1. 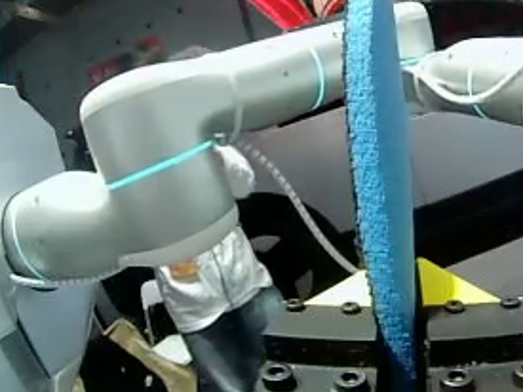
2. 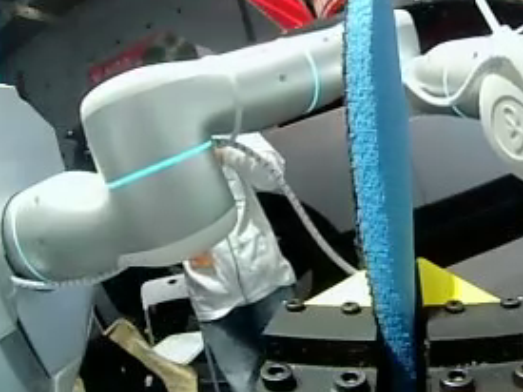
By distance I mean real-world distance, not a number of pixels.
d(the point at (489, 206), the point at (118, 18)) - 21.6 feet
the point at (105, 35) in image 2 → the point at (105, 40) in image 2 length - 0.3 feet
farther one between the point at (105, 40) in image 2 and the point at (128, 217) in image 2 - the point at (105, 40) in image 2
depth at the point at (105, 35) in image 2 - 21.5 feet
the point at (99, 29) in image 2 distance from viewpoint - 21.5 feet
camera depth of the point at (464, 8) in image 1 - 7.1 feet
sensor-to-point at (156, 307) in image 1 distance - 8.1 feet
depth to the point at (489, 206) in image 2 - 8.0 feet
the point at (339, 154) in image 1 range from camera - 8.6 feet
